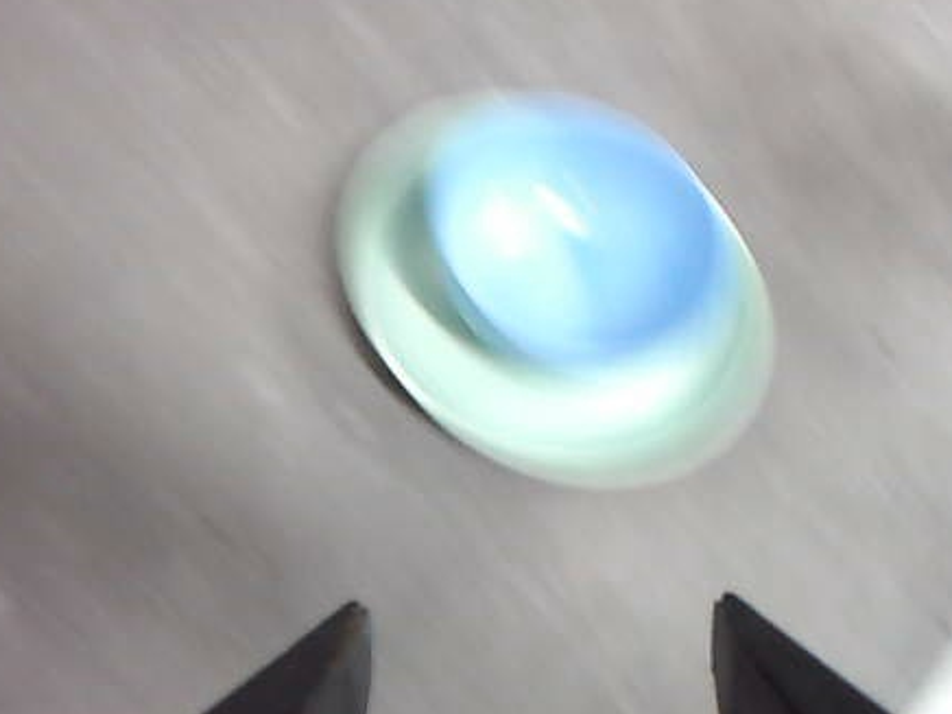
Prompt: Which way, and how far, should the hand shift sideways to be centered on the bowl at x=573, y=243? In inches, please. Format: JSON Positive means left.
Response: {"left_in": -0.5}

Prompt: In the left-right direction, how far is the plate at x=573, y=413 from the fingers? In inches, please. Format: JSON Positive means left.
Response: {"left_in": -0.5}

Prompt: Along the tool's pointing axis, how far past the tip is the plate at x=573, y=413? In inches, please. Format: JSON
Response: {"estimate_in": 12.4}

